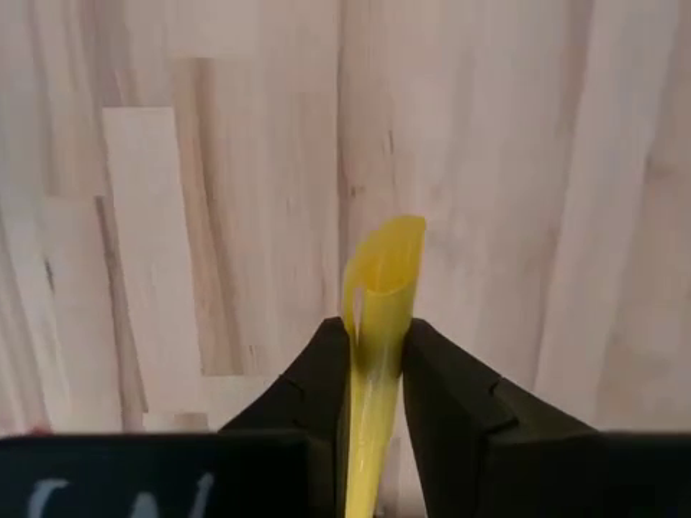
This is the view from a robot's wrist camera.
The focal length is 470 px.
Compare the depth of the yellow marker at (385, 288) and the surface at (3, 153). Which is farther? The surface at (3, 153).
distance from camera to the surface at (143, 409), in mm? ~324 mm.
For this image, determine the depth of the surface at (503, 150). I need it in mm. ~280 mm.
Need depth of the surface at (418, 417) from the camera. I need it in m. ~0.089 m.
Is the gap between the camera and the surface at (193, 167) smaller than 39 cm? Yes.
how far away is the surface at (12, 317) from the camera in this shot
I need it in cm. ~29.9 cm.
